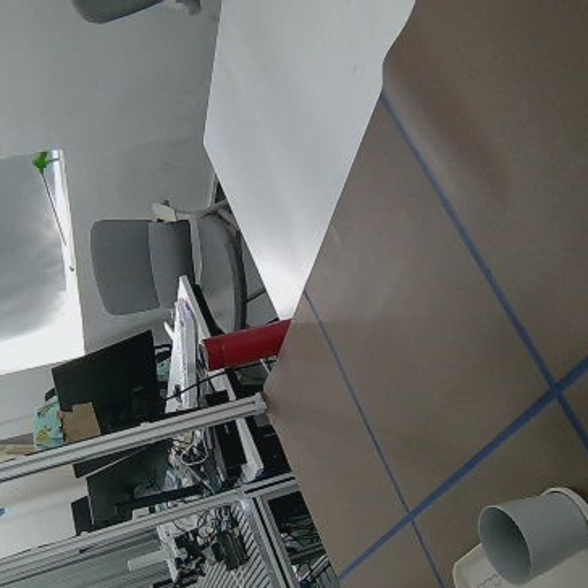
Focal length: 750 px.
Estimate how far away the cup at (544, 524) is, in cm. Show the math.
Real size ≈ 9.6 cm
Endpoints: (487, 553), (578, 508)
Size in pixels = √((578 − 487)² + (553 − 508)²) = 102 px
Depth = focal length × real size ÷ size in pixels = 750 × 9.6 ÷ 102 = 70.6 cm
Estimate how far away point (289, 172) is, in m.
1.396
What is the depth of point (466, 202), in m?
0.763
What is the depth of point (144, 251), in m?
3.241
